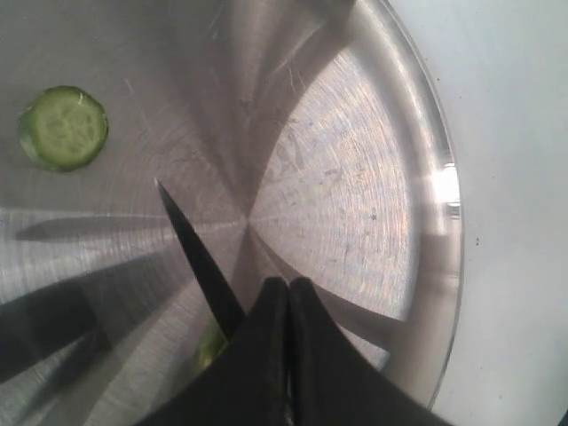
the plate seen at (382,160) to the vegetable seen at (210,349) depth separation: 2.5 in
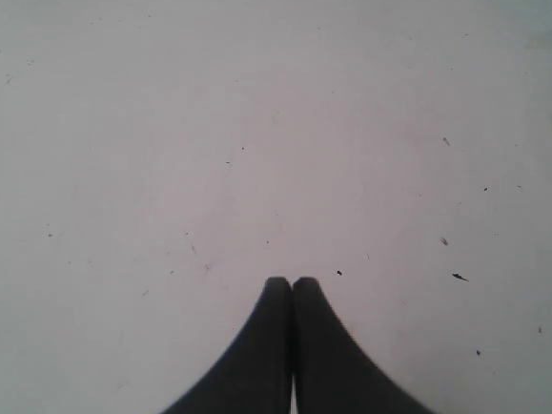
point (269,3) to point (446,371) depth separation: 9.1 in
